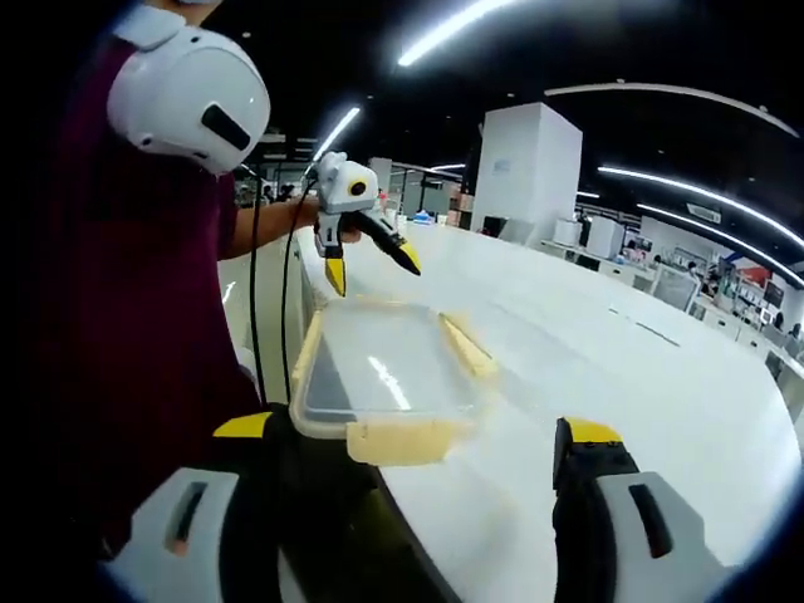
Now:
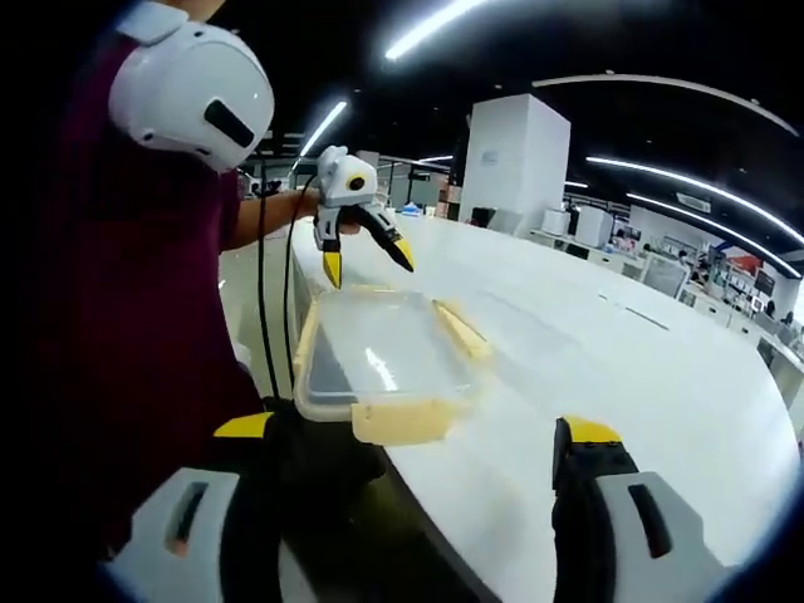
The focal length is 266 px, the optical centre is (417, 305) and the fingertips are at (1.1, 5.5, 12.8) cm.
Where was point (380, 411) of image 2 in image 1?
[376, 431]
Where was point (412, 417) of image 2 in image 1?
[410, 438]
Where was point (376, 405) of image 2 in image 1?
[373, 424]
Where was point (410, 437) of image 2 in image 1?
[407, 458]
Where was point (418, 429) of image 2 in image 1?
[416, 449]
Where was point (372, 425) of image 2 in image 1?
[368, 444]
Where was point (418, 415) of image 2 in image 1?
[417, 436]
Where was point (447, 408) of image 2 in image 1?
[448, 429]
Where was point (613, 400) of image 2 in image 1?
[620, 417]
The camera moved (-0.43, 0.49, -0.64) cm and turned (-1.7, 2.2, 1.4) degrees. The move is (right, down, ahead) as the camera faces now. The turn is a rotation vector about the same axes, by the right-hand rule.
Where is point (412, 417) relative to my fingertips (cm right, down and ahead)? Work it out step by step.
In image 1: (410, 438)
Lens distortion: too large to triangulate
Estimated depth ≈ 15.0 cm
Right of the camera ≈ -0.3 cm
Down from the camera ≈ 6.7 cm
Offset = (right, down, depth) - fingertips = (-0.3, 6.7, 15.0) - (1.1, 5.5, 12.8) = (-1.4, 1.2, 2.2) cm
If I closed now, would that point be between the fingertips? no
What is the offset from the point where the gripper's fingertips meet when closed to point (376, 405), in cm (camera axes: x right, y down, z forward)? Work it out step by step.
In image 1: (373, 424)
Lens distortion: too large to triangulate
Estimated depth ≈ 14.9 cm
Right of the camera ≈ -2.5 cm
Down from the camera ≈ 5.9 cm
Offset = (right, down, depth) - fingertips = (-2.5, 5.9, 14.9) - (1.1, 5.5, 12.8) = (-3.6, 0.4, 2.1) cm
If I closed now, would that point be between the fingertips? no
